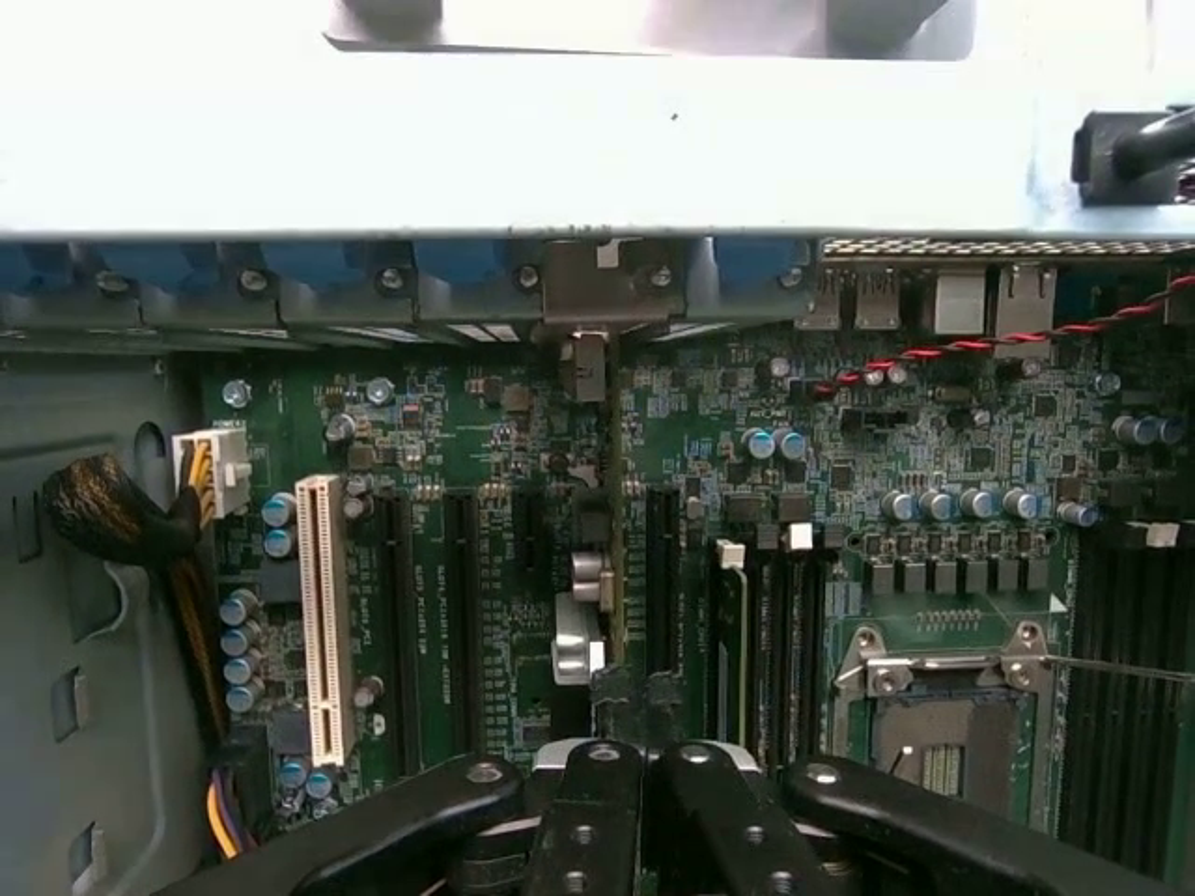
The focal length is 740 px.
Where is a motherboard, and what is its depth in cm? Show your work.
Location: (654, 540)
Edge pixels: (216, 548), (1079, 552)
Size in the image = sqrt((1079 - 216)**2 + (552 - 548)**2) = 863 px
Actual size ~ 27.4 cm
Depth = focal length * actual size / size in the image = 740 * 27.4 / 863 = 23.5 cm
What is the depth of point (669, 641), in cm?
22.9
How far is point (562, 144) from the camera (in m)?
0.070
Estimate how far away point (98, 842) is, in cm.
17.3
